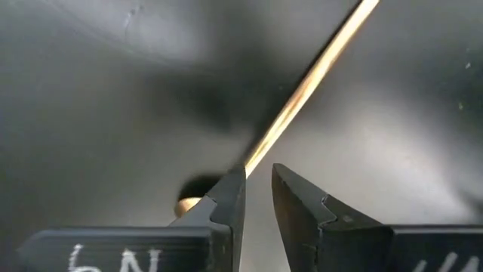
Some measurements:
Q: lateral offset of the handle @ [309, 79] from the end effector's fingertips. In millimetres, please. Laterally, the handle @ [309, 79] lies away from the gripper tips by 23 millimetres right.
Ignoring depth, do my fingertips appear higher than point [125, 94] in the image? No.
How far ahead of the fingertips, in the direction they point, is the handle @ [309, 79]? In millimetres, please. Only counting the approach direction, the handle @ [309, 79] is forward of the fingertip plane by 25 millimetres.
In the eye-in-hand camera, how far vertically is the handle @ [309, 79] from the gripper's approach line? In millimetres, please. In the tool frame, the handle @ [309, 79]'s up/down displacement from the approach line is 38 millimetres up.
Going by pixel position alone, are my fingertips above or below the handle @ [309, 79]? The fingertips appear below the handle @ [309, 79] in the image.
